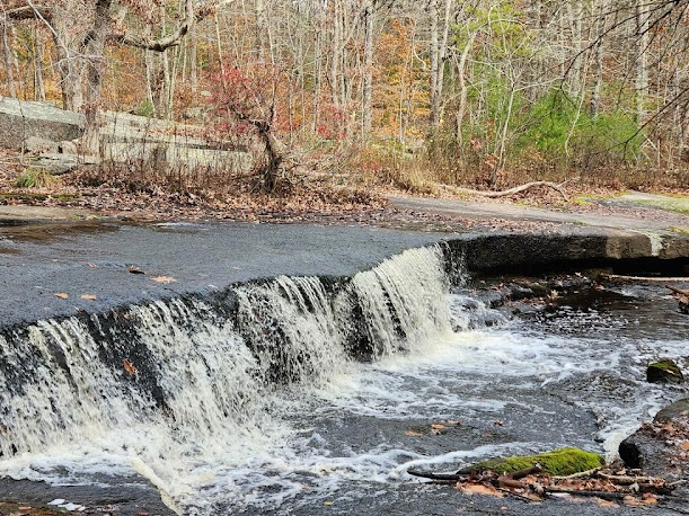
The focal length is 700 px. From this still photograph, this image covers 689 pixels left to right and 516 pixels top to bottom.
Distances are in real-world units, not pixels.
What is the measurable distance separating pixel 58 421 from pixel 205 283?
222cm

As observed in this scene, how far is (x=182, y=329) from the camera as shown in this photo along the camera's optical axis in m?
6.61

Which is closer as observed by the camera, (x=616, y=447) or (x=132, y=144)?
(x=616, y=447)

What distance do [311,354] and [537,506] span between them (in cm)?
337

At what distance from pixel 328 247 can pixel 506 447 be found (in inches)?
179

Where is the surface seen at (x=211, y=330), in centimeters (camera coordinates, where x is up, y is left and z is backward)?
(-70, 128, -685)

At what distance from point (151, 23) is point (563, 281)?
36.9 ft

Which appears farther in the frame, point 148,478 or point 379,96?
point 379,96

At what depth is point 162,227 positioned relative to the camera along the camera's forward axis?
1028cm

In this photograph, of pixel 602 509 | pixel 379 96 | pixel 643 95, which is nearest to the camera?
pixel 602 509

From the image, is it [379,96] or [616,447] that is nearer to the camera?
[616,447]

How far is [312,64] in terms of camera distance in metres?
31.2

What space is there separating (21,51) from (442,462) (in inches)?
1219

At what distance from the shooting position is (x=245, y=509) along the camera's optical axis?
188 inches

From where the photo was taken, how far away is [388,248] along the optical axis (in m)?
10.0

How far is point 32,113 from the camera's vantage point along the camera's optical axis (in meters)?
17.3

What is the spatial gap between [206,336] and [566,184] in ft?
49.7

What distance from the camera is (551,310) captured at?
34.4ft

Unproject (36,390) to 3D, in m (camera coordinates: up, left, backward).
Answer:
(-1.00, 2.34, -5.42)

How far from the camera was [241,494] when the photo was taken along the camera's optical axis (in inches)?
198

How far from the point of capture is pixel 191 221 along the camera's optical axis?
36.3ft

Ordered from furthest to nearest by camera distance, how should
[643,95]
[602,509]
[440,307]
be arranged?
[643,95]
[440,307]
[602,509]

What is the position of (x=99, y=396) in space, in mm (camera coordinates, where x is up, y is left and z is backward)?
(-1114, 1981, -5775)
